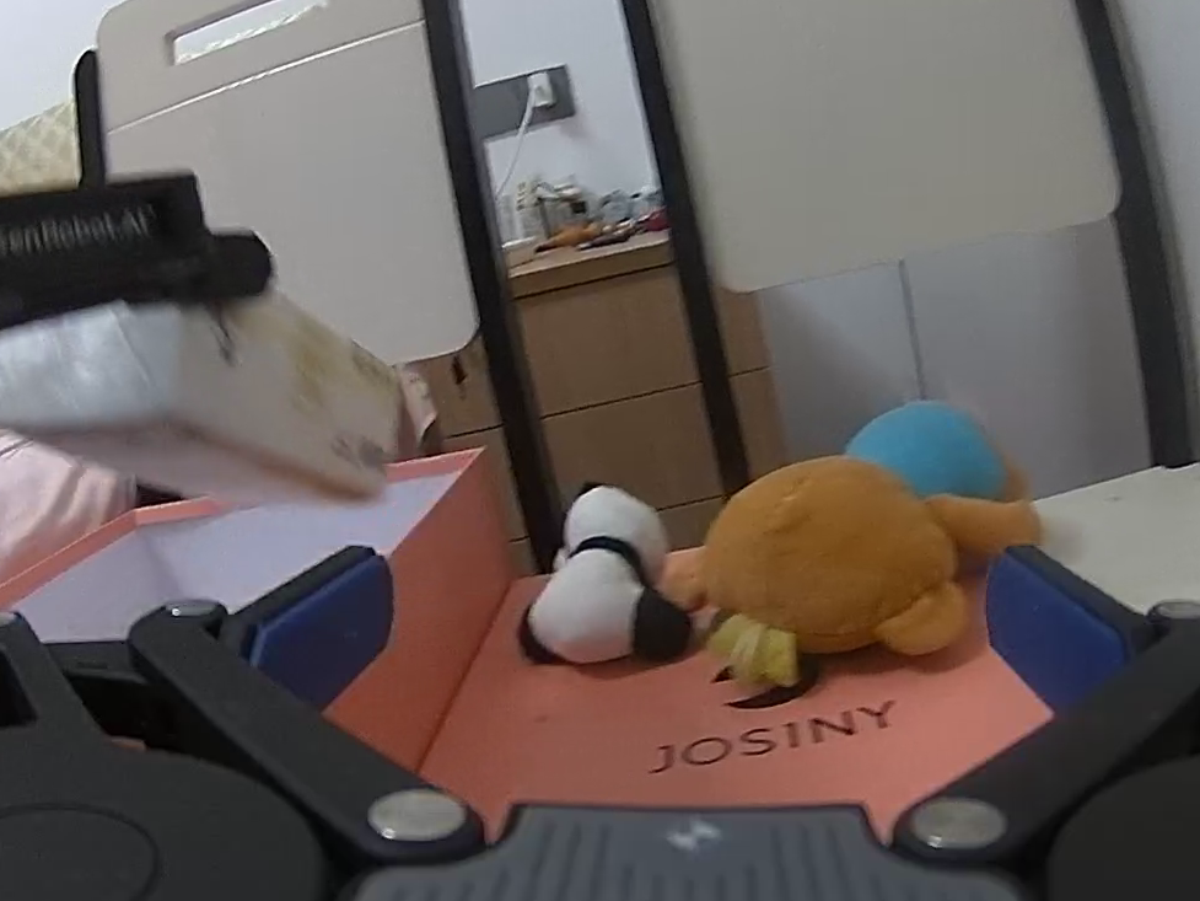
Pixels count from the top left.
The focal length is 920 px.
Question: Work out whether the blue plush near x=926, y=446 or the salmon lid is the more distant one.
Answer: The blue plush is the more distant one.

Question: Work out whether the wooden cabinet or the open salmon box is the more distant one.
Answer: The wooden cabinet is the more distant one.

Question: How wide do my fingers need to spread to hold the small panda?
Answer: roughly 71 mm

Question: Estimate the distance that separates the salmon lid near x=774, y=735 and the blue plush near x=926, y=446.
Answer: They're about 181 mm apart.

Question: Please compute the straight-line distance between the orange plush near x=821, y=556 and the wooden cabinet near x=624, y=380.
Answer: Around 717 mm, point to point.

